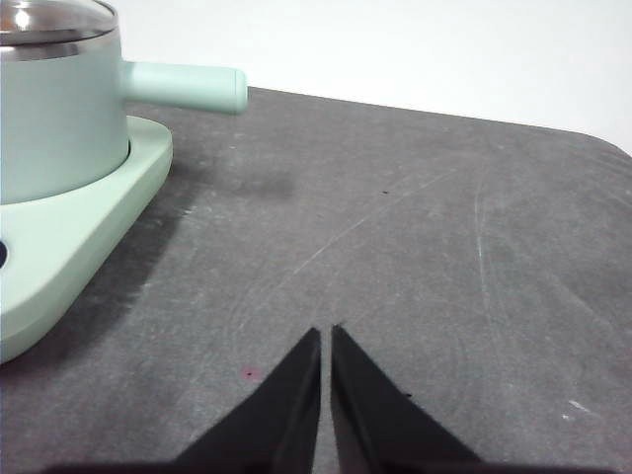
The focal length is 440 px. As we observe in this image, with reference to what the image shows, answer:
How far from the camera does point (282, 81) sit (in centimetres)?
69.2

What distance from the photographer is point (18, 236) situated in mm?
238

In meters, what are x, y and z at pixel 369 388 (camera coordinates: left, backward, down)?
(-0.009, -0.087, 0.030)

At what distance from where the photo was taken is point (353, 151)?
0.532m

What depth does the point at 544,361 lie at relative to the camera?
0.953 feet

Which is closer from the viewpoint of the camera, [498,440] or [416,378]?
[498,440]

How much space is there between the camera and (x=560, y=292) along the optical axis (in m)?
0.354

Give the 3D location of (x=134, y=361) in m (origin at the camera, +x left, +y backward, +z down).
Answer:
(0.105, -0.249, 0.070)

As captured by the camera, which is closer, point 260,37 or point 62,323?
point 62,323

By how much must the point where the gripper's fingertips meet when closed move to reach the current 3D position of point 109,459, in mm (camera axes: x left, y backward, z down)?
(99, -81, 73)

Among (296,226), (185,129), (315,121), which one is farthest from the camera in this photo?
(315,121)

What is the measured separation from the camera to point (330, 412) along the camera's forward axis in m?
0.239

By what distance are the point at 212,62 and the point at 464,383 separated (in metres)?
0.600

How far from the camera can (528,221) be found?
0.444 meters

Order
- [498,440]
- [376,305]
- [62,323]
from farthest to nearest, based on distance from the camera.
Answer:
1. [376,305]
2. [62,323]
3. [498,440]

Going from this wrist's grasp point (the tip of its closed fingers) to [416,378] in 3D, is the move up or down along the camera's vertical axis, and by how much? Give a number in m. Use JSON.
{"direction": "down", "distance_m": 0.056}

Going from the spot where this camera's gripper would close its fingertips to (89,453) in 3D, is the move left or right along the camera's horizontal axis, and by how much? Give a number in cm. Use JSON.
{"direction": "left", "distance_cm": 10.8}

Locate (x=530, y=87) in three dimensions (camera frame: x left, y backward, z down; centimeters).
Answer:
(-31.5, -68.1, -22.5)

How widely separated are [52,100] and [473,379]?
0.291 m

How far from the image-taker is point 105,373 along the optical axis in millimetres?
240

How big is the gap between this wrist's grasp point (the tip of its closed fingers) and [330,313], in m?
0.179

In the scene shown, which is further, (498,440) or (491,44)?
(491,44)

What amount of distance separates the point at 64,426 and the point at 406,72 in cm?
62.7

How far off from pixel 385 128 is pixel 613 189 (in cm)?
29.0

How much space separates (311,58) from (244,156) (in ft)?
0.893

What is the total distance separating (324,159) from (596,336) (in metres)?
0.312

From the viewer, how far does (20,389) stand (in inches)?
8.86
